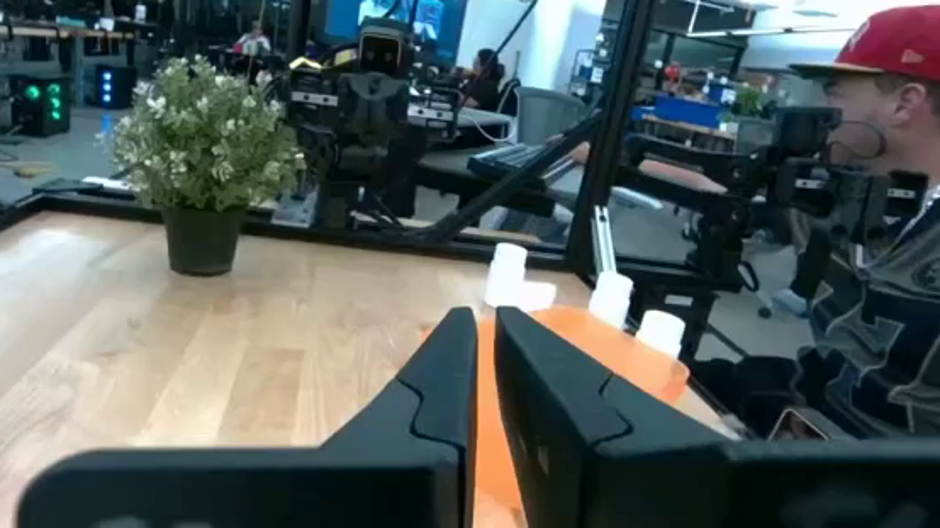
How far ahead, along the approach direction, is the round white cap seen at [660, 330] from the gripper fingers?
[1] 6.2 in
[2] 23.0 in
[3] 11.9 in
3
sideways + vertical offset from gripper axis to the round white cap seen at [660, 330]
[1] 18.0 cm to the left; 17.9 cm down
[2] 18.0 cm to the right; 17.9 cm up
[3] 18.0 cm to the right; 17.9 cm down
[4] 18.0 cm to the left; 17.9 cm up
3
